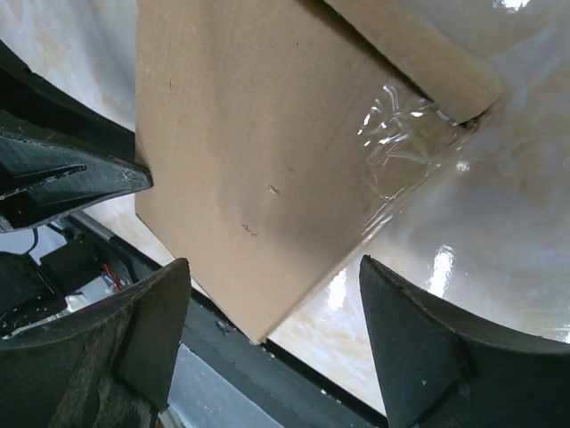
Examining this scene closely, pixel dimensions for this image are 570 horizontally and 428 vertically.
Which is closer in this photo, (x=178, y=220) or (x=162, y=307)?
(x=162, y=307)

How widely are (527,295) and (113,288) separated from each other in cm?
53.6

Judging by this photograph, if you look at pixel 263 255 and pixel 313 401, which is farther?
pixel 313 401

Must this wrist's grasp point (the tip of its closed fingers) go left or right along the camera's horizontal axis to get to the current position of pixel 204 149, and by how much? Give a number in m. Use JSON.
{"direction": "left", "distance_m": 0.033}

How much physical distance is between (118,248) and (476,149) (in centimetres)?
42.7

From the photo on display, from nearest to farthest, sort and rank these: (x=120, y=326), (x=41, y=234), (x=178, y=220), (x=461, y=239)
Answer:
(x=120, y=326) < (x=461, y=239) < (x=178, y=220) < (x=41, y=234)

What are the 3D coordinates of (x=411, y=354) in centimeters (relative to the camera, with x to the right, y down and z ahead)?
(3.3, 3.5, 8.9)

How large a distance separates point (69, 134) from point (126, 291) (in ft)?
0.484

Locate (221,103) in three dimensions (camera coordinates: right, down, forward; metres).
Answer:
(-0.025, -0.044, 0.135)

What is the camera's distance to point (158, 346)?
109 mm

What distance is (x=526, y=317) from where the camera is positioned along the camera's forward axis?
0.136 m

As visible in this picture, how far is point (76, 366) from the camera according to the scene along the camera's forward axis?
66 mm

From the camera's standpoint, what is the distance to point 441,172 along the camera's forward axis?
0.422 feet

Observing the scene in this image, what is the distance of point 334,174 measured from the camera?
0.380ft

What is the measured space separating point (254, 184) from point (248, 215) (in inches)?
0.77

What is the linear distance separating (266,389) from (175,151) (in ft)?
0.878

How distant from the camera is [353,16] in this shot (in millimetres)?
94

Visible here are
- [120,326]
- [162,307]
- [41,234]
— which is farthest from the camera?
[41,234]

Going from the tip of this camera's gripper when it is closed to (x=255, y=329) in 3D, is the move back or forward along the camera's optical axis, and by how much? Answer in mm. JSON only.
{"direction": "forward", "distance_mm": 62}

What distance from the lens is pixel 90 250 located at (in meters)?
0.472

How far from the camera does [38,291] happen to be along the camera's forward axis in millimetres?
414

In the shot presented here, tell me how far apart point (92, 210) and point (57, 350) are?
16.97 inches

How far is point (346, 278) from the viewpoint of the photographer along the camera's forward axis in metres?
0.192

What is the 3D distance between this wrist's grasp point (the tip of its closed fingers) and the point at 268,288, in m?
0.038

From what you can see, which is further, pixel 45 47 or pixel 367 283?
pixel 45 47

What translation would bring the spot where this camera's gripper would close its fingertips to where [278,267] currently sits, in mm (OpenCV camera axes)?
(1, 4, 18)

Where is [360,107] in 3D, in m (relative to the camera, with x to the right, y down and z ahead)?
(0.021, -0.031, 0.099)
